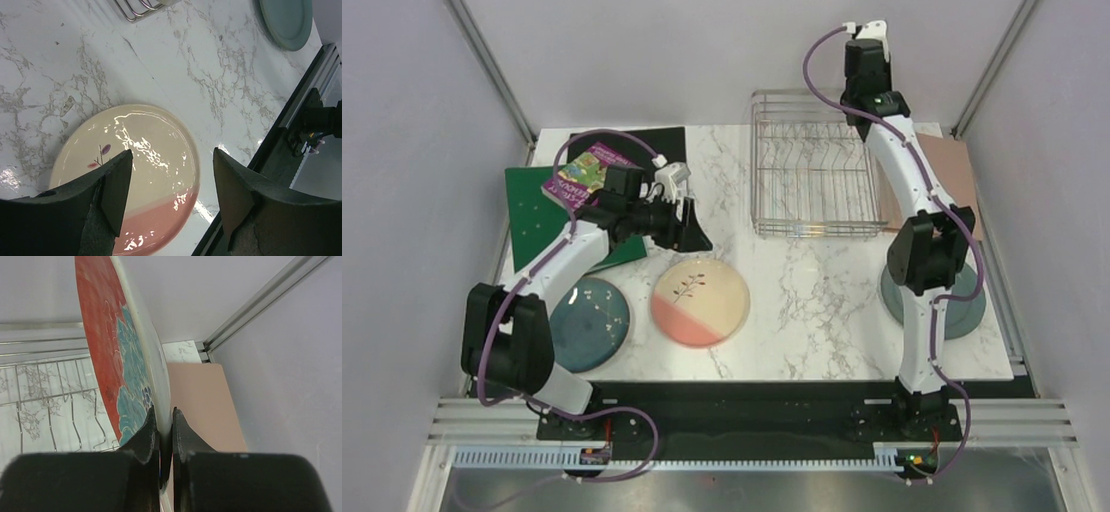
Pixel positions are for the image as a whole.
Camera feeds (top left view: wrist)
Which one's further back, the point at (244,130) or the plate at (144,160)?
(1) the plate at (144,160)
(2) the point at (244,130)
(2)
From the camera's point of view, which is nearer: the point at (257,121) or the point at (29,173)?
(1) the point at (257,121)
(2) the point at (29,173)
(2)
What's the camera depth reading for the point at (72,64)?
(1) 24.2 cm
(2) 39.4 cm
(3) 14.9 cm
(1)
So how far is the plate at (144,160) from the point at (247,212)?
(1) 11.5 cm
(2) 22.6 cm
(2)
So how far away from us is the point at (247,212) in this picture?
(1) 14.4 cm
(2) 7.9 cm
(2)
